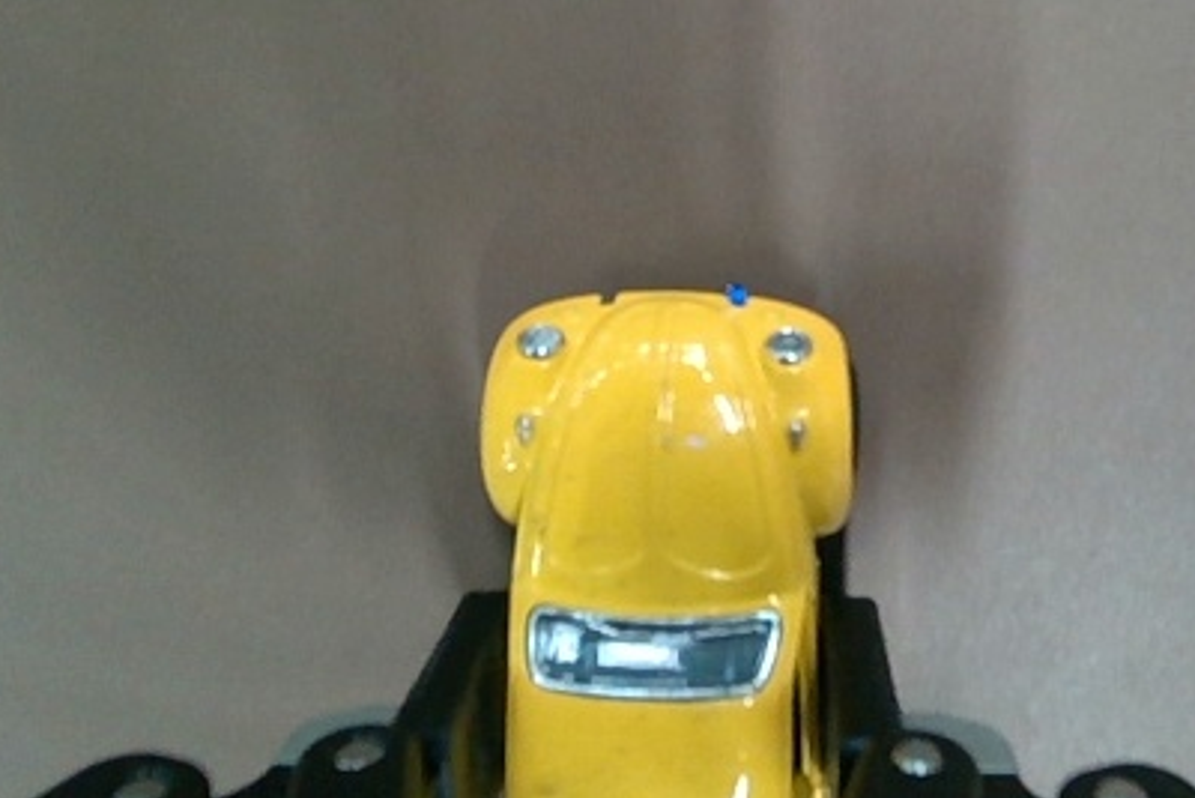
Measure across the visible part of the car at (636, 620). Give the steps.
Physical size ~ 3.5 cm
Edges: (509, 620), (817, 620)
Apparent size = 817 - 509 = 308 px
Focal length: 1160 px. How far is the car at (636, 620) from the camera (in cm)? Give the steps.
Depth = focal length * physical size / apparent size = 1160 * 3.5 / 308 = 13.2 cm
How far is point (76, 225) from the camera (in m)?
0.154
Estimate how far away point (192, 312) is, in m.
0.156
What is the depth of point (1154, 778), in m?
0.109
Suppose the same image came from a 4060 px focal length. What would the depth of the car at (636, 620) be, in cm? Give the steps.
Depth = focal length * physical size / apparent size = 4060 * 3.5 / 308 = 46.1 cm
